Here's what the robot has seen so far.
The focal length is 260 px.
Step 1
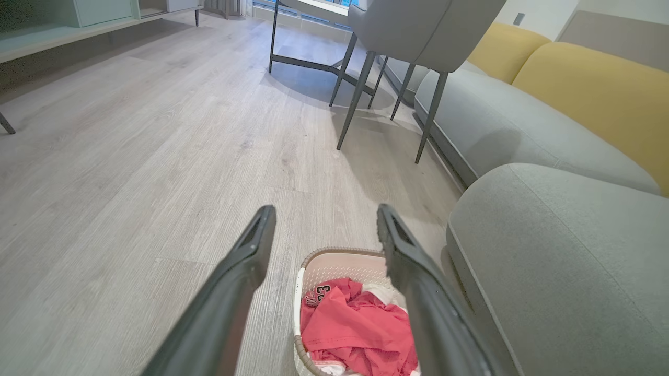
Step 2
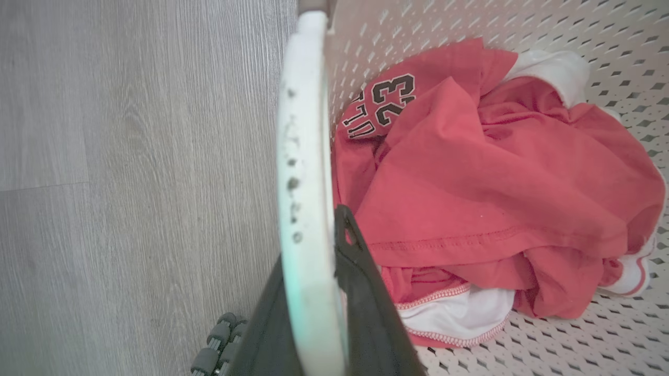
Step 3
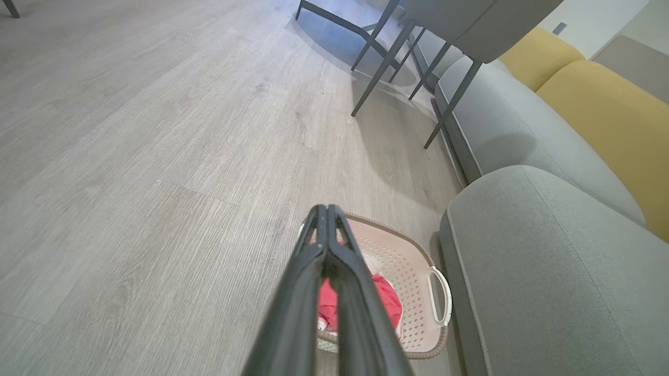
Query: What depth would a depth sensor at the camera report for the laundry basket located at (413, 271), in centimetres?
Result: It's roughly 55.2 cm from the lens.
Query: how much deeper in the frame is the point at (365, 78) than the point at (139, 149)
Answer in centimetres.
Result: Approximately 84.3 cm.
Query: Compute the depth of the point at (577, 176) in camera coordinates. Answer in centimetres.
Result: That's 75.6 cm.
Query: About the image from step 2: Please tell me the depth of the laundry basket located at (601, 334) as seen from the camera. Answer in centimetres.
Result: Around 15.9 cm.
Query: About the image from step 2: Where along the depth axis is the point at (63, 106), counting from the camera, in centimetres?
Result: I'd say 33.9 cm.
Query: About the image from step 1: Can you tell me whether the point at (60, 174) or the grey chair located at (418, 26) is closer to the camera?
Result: Pretty sure it's the point at (60, 174).
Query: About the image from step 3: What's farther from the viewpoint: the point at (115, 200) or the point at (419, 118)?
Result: The point at (419, 118) is more distant.
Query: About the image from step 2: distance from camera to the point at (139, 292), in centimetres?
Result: It's 35.2 cm away.
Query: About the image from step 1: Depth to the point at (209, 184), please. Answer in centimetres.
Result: About 78.9 cm from the camera.
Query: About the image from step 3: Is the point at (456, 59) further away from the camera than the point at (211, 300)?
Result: Yes
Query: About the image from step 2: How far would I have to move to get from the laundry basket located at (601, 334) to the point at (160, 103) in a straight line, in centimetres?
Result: Roughly 50.8 cm in a straight line.
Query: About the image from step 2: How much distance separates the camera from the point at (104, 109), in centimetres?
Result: Its depth is about 34.3 cm.
